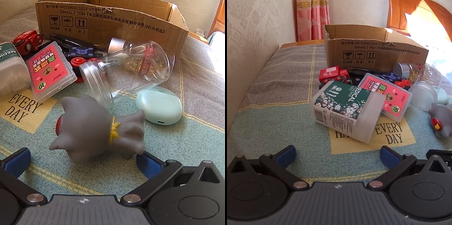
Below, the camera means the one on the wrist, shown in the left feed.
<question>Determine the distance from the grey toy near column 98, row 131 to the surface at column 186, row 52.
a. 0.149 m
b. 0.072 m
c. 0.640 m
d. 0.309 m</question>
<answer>d</answer>
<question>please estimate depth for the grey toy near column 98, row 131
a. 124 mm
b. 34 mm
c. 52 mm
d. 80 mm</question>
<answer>a</answer>
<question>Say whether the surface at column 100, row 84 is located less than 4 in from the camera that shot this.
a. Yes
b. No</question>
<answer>b</answer>
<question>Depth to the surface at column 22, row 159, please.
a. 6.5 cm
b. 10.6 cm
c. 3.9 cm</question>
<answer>b</answer>
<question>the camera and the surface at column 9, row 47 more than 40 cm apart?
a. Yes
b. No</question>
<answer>b</answer>
